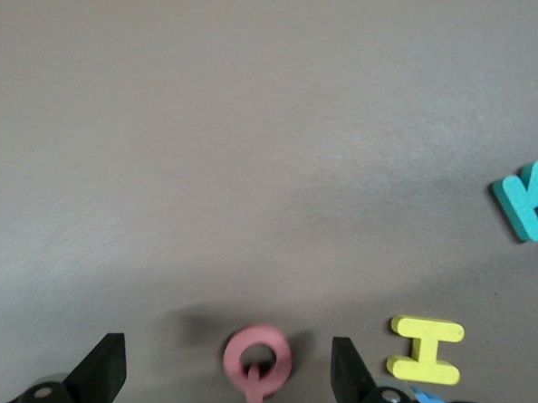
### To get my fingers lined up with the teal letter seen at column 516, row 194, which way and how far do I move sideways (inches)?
Lining my fingers up with the teal letter seen at column 516, row 194 takes a sideways move of 5.4 in right.

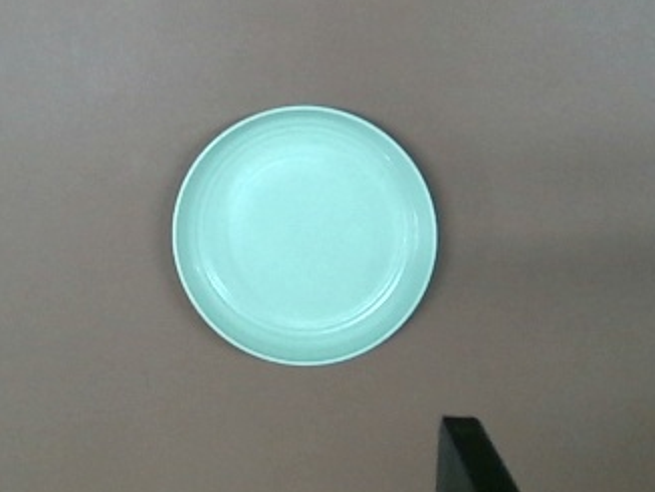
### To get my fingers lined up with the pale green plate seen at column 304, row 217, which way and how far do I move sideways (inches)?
Lining my fingers up with the pale green plate seen at column 304, row 217 takes a sideways move of 1.7 in right.

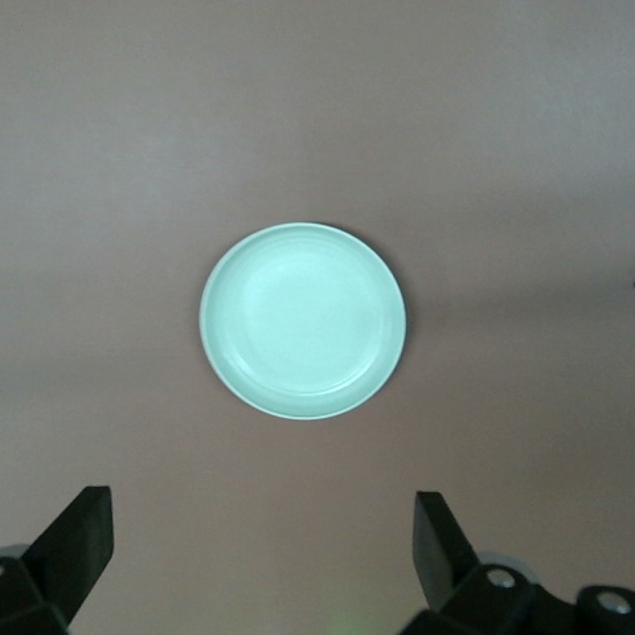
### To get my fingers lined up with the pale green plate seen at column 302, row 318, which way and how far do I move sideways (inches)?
Lining my fingers up with the pale green plate seen at column 302, row 318 takes a sideways move of 0.6 in right.

